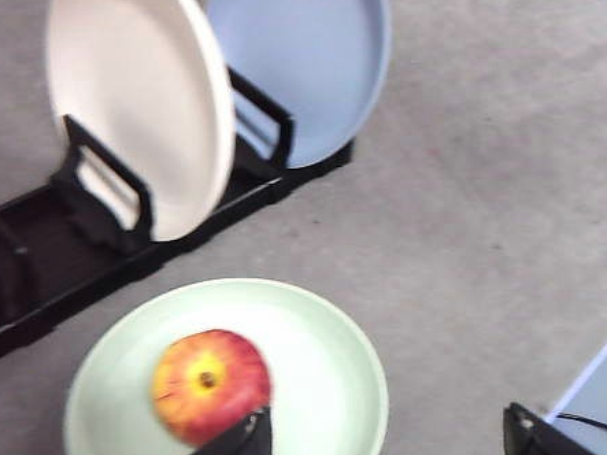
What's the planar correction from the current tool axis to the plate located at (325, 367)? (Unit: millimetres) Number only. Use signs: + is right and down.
-46, 135

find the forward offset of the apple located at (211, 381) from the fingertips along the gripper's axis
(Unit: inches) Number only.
9.5

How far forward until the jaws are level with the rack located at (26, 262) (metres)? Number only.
0.269

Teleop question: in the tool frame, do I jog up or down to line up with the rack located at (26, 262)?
down

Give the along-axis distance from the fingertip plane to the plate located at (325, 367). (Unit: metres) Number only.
0.296

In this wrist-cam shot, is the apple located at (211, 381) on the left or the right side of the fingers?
left

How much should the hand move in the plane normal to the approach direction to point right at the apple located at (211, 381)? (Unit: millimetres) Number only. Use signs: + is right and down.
-113, 116

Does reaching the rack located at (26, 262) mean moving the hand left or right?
left

